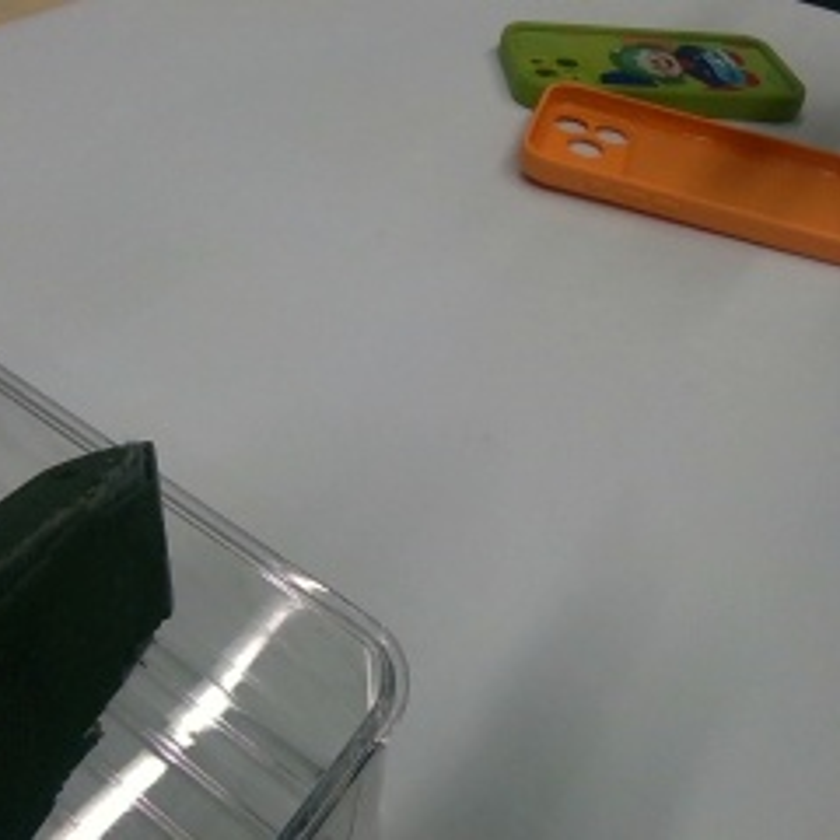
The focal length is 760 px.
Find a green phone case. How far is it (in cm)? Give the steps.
Location: (712, 75)
Edges: (500, 62), (801, 80)
Size in pixels = √((801 − 500)² + (80 − 62)²) = 302 px
Actual size ≈ 15.8 cm
Distance from the camera = focal length × actual size / size in pixels = 760 × 15.8 / 302 = 39.8 cm
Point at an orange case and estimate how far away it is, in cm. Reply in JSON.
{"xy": [771, 190], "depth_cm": 34.0}
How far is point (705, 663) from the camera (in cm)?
19.0
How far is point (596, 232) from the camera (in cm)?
30.5
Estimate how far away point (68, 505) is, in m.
0.070
